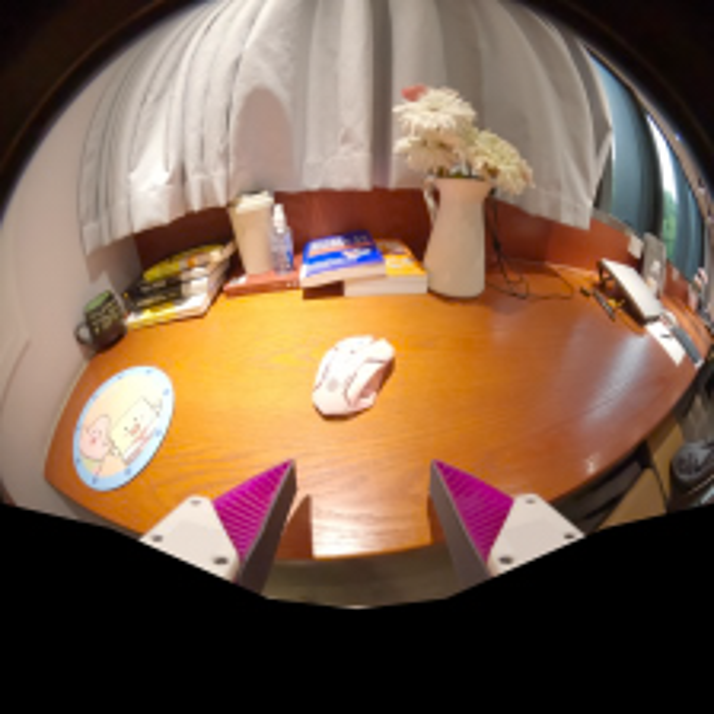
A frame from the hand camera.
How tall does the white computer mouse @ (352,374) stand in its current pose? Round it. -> I'd say 4 centimeters.
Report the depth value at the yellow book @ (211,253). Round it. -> It's roughly 45 centimeters from the lens.
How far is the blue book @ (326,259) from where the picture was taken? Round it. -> Maybe 49 centimeters.
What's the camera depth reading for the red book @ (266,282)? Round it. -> Approximately 49 centimeters.
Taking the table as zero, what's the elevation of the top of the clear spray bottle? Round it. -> Its top is 16 centimeters up.
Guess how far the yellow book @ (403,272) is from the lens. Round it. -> Its depth is about 47 centimeters.
